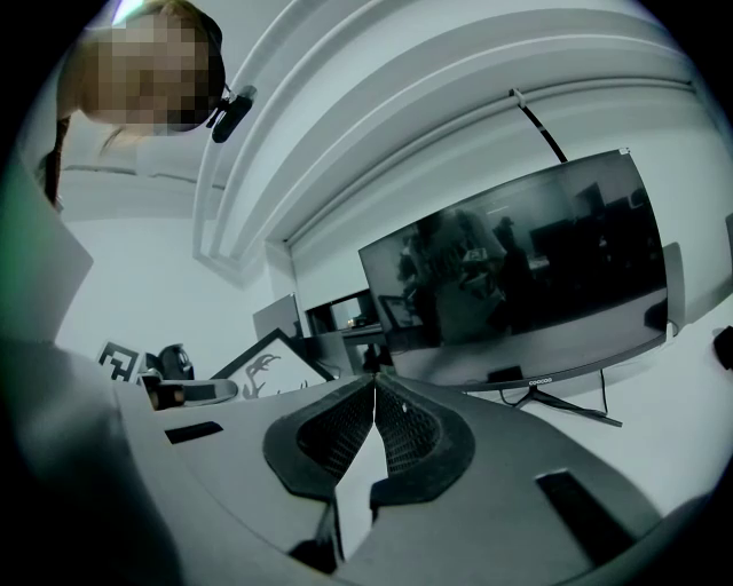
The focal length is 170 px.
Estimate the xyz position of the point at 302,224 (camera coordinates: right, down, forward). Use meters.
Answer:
(-0.507, -0.487, 1.147)

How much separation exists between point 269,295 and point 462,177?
139.1cm

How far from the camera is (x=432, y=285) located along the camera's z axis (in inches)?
12.18

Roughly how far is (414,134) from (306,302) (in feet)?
4.07

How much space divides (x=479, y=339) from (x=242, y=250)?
6.588ft

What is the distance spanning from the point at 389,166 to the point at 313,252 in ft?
2.41

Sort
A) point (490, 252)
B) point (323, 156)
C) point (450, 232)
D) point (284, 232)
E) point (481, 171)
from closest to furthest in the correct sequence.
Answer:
point (490, 252) < point (450, 232) < point (481, 171) < point (323, 156) < point (284, 232)

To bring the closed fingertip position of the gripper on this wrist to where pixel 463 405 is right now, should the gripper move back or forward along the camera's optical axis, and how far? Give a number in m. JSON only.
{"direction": "back", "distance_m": 0.043}

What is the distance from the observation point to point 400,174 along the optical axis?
0.74 meters

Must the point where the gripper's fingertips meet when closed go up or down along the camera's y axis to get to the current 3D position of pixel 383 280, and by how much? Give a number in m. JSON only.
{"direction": "up", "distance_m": 0.077}

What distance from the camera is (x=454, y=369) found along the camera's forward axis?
1.001 ft

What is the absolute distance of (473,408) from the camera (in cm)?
6.0

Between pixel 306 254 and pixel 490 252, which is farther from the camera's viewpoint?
pixel 306 254

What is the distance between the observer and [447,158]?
1.996 feet

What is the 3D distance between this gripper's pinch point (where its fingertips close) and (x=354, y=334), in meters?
1.03

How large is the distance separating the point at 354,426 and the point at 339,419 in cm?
1.7

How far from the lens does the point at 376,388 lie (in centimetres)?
9.8

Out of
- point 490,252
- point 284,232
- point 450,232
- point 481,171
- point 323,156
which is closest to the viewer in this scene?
point 490,252

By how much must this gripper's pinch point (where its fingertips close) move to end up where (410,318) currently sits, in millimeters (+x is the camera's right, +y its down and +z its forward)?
(83, 1, 237)

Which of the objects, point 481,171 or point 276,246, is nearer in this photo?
point 481,171

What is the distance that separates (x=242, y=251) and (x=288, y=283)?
2.611 ft

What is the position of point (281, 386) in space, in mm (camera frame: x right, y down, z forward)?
(-152, 155, 245)

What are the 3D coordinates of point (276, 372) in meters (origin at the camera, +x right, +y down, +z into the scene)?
(-0.163, 0.135, 0.253)

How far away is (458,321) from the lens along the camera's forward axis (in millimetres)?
290

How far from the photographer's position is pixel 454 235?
27.4cm

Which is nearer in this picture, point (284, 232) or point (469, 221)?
point (469, 221)

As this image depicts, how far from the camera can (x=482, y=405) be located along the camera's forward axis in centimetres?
6.0
